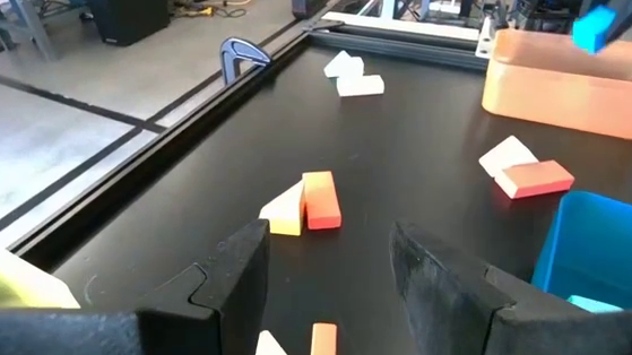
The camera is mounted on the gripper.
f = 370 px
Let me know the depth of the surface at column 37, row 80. 99.5 inches
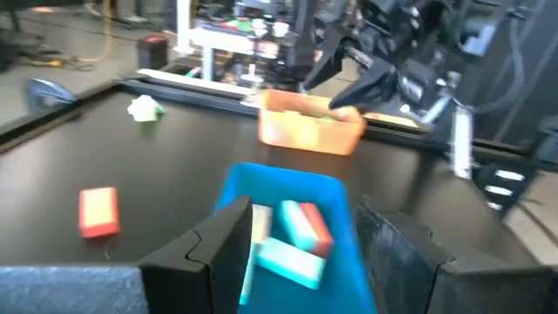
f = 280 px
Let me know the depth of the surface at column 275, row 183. 12.9 inches
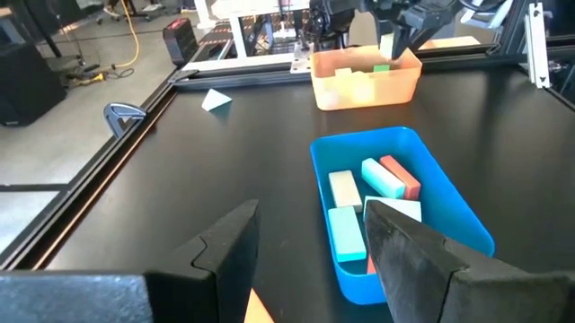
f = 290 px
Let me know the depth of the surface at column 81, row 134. 95.3 inches
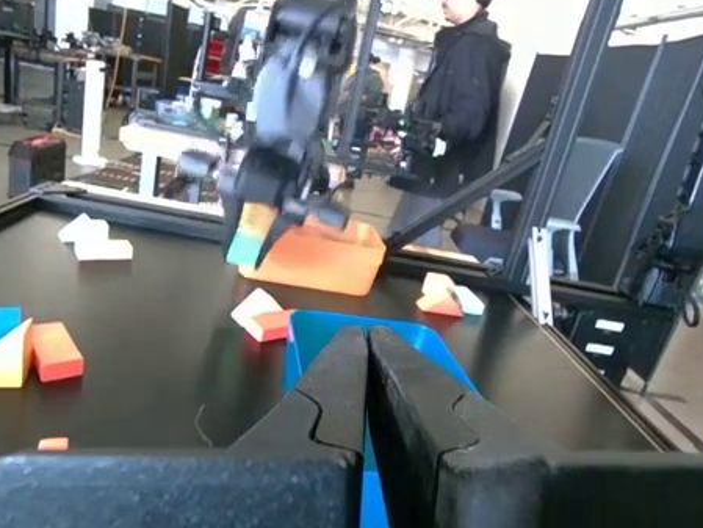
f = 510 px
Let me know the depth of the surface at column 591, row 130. 119.7 inches
